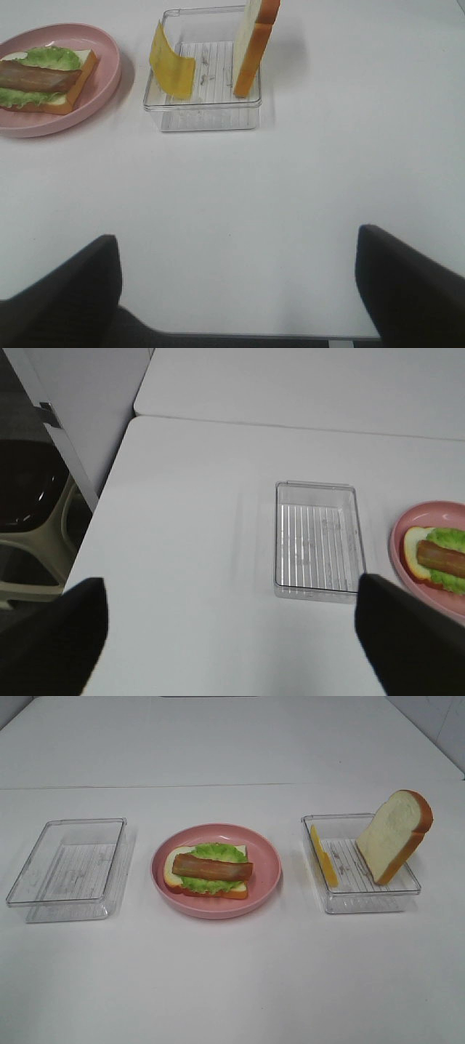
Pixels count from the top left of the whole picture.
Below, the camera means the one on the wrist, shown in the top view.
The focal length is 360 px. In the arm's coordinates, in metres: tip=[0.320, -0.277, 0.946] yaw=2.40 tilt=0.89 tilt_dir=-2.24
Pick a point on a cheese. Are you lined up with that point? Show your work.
Cheese: pixel (172, 63)
Where the gripper would land if it went straight down: (246, 326)
Error right in the picture: about -0.094 m
Error up in the picture: about 0.329 m
Picture right, in the arm's axes = (cos(yaw), sin(yaw)) = (cos(2.40), sin(2.40)) = (-0.737, 0.675)
Picture up, in the arm's axes = (-sin(yaw), cos(yaw)) = (-0.675, -0.737)
Move = error right * picture right + error up * picture up = -0.094 * (-0.737, 0.675) + 0.329 * (-0.675, -0.737) = (-0.153, -0.306) m
Target = tip + move = (0.320, -0.277) + (-0.153, -0.306) = (0.167, -0.583) m
Distance to move = sqrt((-0.153)^2 + (-0.306)^2) = 0.342 m
Lined up (within 0.02 m)? 0.342 >= 0.02, so no
